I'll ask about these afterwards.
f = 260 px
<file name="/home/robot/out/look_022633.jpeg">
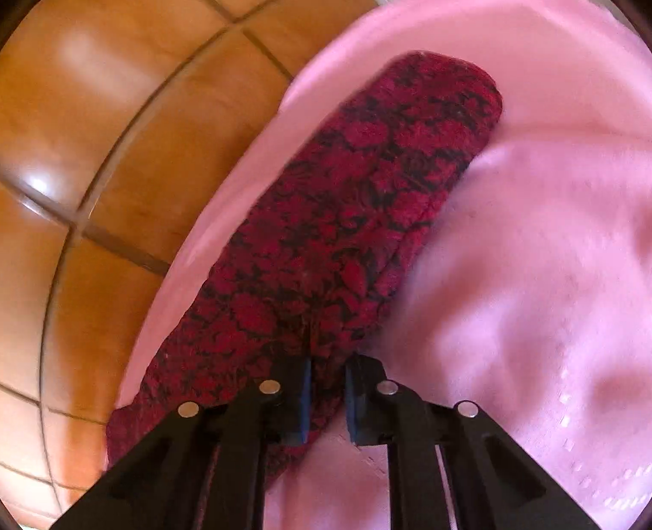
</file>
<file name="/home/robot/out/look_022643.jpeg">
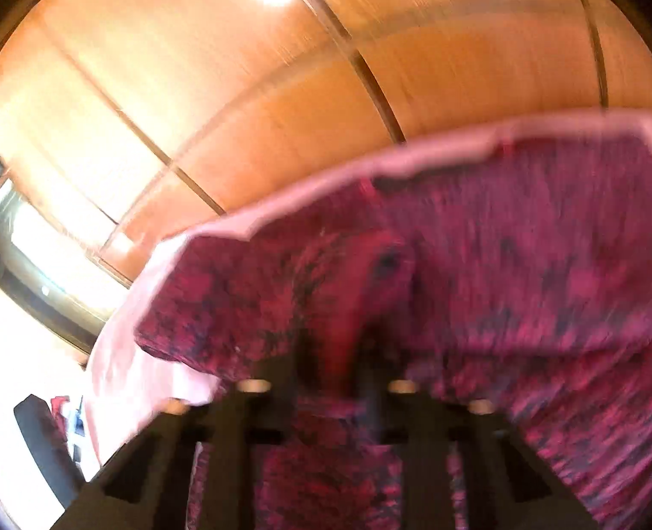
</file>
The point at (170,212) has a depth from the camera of 542 mm.
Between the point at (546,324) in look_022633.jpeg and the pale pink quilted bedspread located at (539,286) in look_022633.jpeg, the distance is 17 mm.
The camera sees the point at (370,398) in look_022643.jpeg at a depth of 74 mm.
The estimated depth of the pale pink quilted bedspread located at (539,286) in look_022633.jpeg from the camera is 83 mm.
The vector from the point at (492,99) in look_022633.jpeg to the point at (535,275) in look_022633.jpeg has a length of 113 mm.
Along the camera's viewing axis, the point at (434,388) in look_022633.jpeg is 92 mm out.
